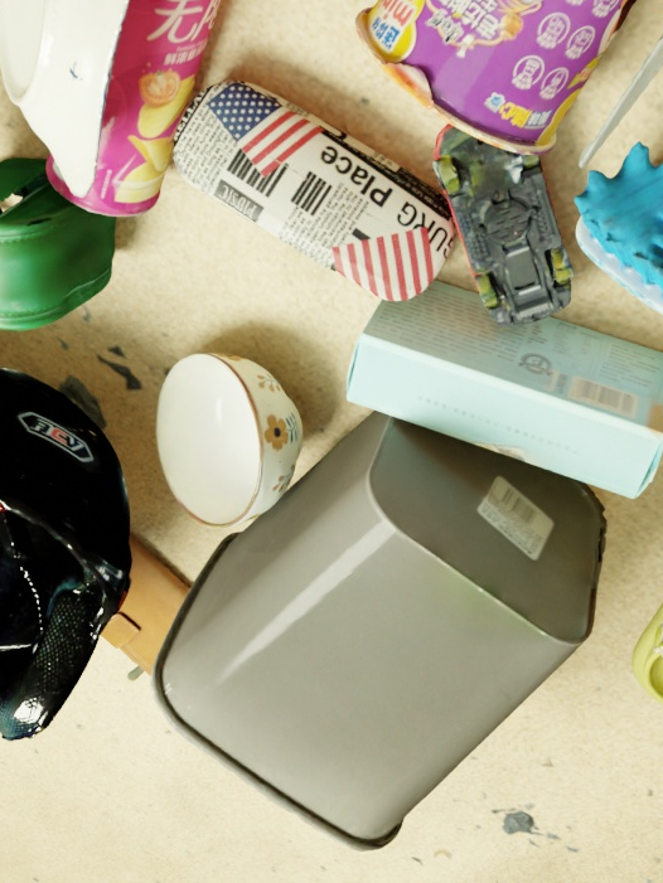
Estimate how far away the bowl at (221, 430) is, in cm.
75.5
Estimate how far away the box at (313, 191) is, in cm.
62.4
